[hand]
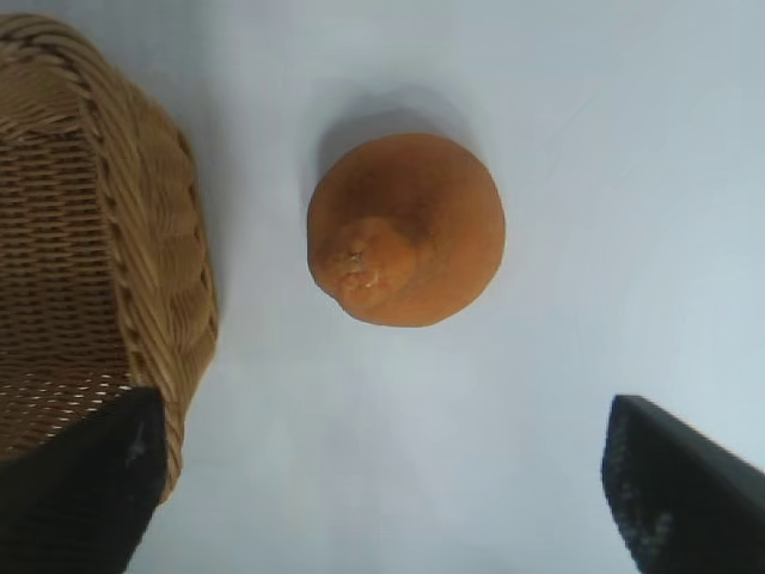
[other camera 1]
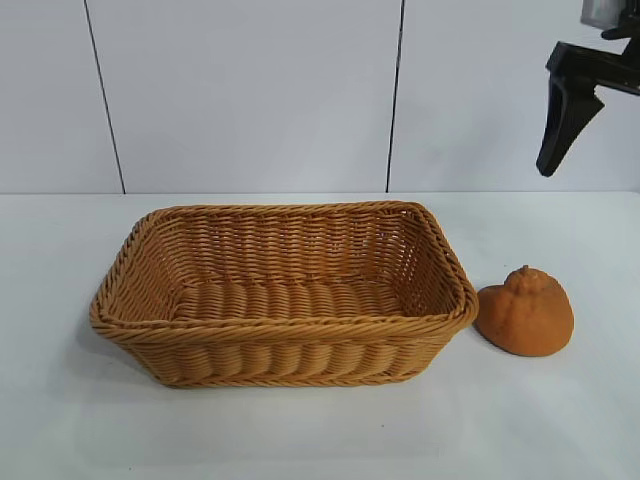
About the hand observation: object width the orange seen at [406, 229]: 84 millimeters
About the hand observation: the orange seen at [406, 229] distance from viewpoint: 222 millimeters
